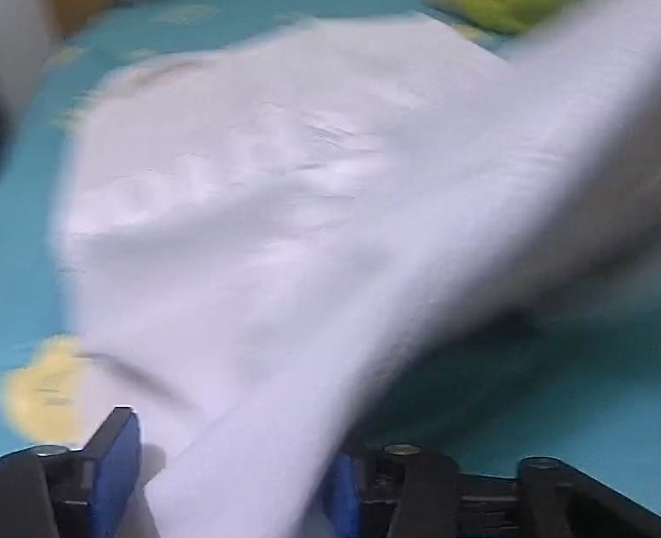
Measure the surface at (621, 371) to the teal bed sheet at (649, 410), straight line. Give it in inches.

Looks like 0.9 inches.

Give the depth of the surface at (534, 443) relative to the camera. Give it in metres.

It's roughly 0.216 metres from the lens.

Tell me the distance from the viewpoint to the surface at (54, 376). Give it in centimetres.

The surface at (54, 376) sits about 28.2 centimetres away.

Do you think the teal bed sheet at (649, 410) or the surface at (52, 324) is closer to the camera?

The teal bed sheet at (649, 410) is the nearer one.

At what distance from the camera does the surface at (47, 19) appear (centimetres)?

That's 114.1 centimetres.

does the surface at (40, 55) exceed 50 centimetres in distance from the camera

yes

